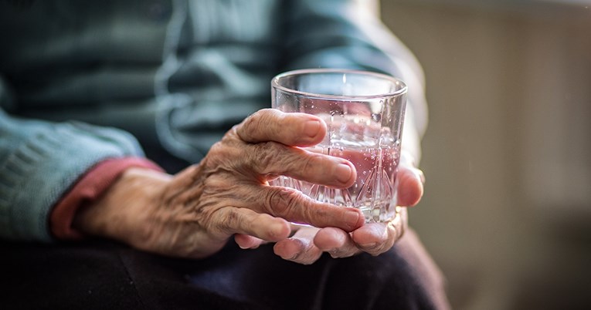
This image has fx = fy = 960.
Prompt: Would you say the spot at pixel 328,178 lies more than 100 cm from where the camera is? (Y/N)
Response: N

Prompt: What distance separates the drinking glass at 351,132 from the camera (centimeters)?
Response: It's roughly 57.0 cm from the lens.

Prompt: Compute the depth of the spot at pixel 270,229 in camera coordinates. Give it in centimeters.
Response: The spot at pixel 270,229 sits about 53.1 cm away.

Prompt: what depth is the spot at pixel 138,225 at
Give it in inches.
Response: It's roughly 24.6 in from the lens.

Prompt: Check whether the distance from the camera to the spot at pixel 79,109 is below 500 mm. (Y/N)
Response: N

